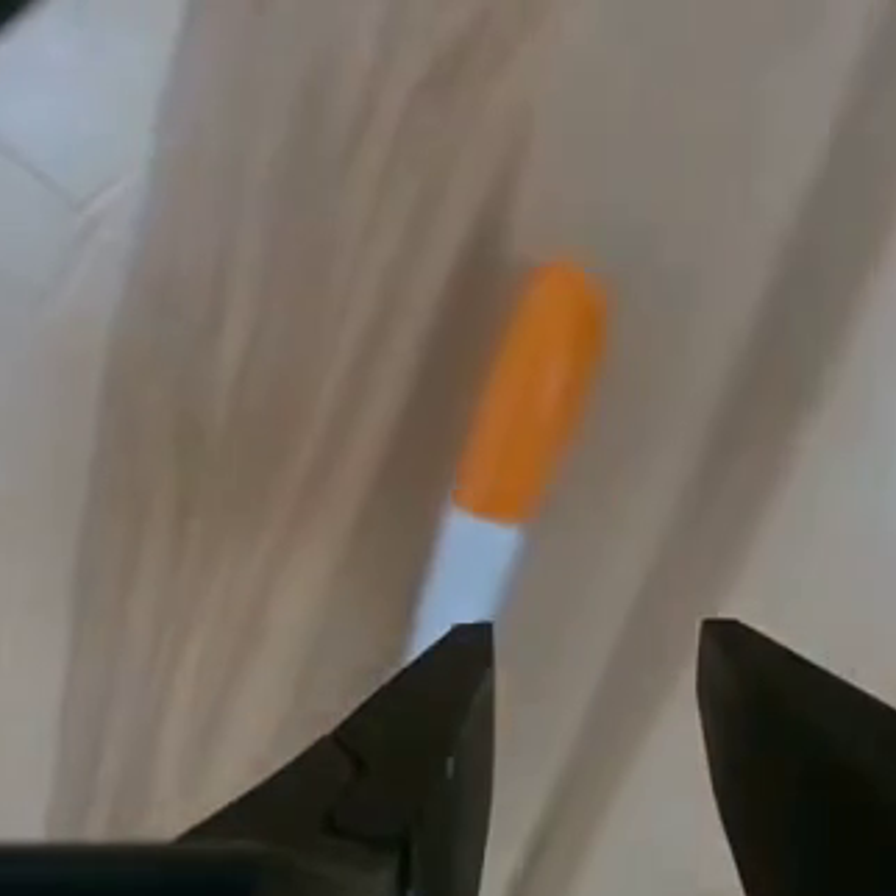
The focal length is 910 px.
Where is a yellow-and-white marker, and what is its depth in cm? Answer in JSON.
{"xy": [552, 349], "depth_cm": 12.8}
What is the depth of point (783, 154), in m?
0.13
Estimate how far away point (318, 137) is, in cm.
12.0
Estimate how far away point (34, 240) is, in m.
0.12
